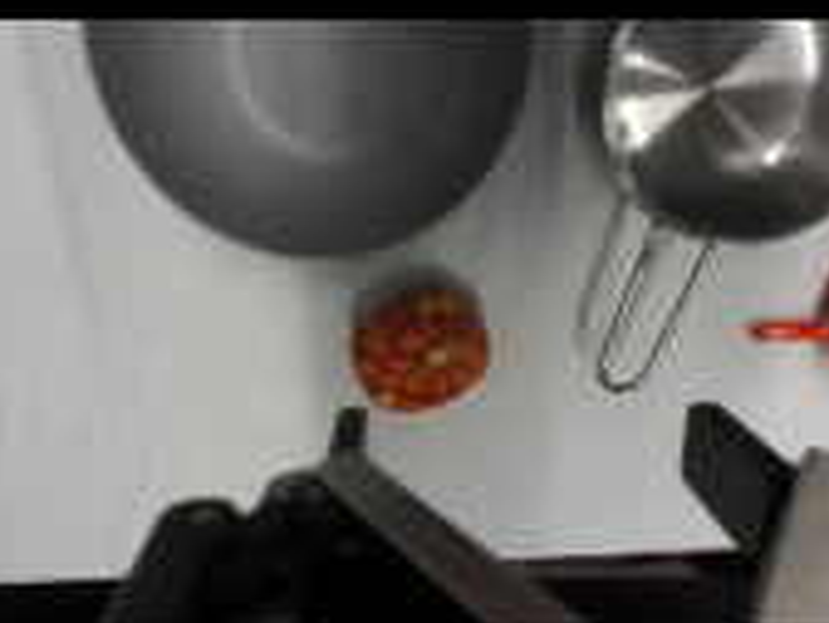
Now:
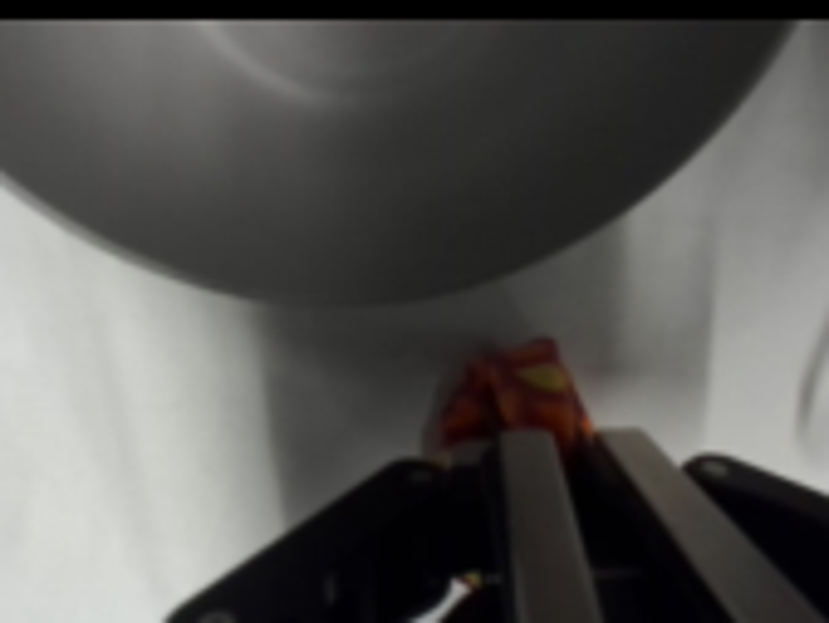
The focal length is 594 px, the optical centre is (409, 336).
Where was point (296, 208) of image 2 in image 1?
[295, 210]
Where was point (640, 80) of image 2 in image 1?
[458, 157]
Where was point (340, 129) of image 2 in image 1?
[319, 166]
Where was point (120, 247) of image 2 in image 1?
[220, 230]
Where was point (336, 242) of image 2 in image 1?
[312, 228]
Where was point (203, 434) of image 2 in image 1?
[242, 324]
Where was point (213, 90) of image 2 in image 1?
[255, 145]
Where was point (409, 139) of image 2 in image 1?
[354, 173]
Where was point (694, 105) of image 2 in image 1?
[469, 176]
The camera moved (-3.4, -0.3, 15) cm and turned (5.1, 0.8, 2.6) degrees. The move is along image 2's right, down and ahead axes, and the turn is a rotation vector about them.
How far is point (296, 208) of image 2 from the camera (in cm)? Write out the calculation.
Match in image 1: (295, 210)
Lens distortion: small
Without the rotation = (295, 210) rotated by (-5.1, -0.8, -2.6) degrees = (284, 269)
Parallax in y = 269 - 208 = 61 px
Pixels from centre = 269 - 336 = -67 px
Depth = (focal length · move down - pixels from centre · move ahead) / parallax = (594 · (-0.3) - (-67) · 15) / 61 = (-178.2 - (-1005)) / 61 = 826.8 / 61 = 13.6 cm
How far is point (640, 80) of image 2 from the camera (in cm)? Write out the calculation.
Match in image 1: (458, 157)
Lens distortion: small
Without the rotation = (458, 157) rotated by (-5.1, -0.8, -2.6) degrees = (442, 212)
Parallax in x = 442 - 640 = -198 px
Pixels from centre = 442 - 409 = 33 px
Depth = (focal length · move right - pixels from centre · move ahead) / parallax = (594 · (-3.4) - 33 · 15) / (-198) = (-2019.6 - 495) / (-198) = -2514.6 / (-198) = 12.7 cm
